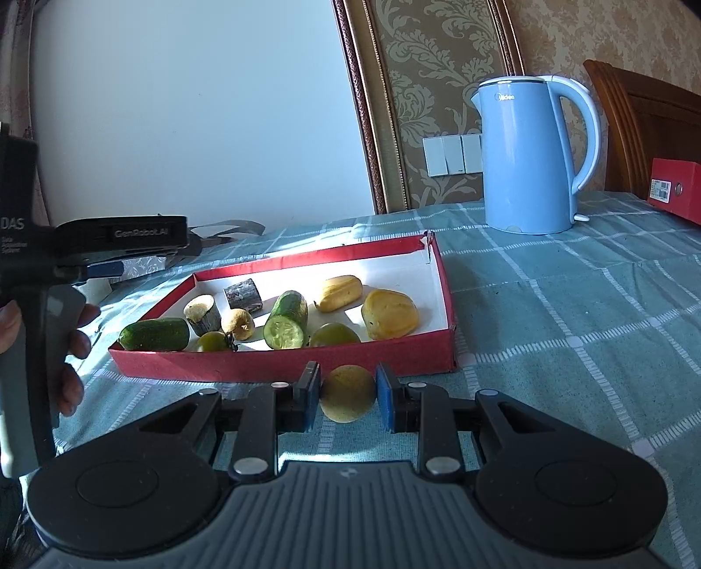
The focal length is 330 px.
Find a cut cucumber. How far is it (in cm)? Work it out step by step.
Pixel: (285, 327)
Opposite edges: (267, 320), (307, 320)
Size in the image = 307 − 267 = 40 px
Physical size ≈ 3.3 cm
Depth = focal length × physical size ÷ size in the image = 330 × 3.3 ÷ 40 = 27.2 cm
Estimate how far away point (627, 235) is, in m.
0.344
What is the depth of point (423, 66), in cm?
59.2
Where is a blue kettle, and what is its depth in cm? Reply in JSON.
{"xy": [531, 182], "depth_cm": 39.2}
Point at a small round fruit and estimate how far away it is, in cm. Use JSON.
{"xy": [346, 396], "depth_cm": 11.6}
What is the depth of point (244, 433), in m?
0.068
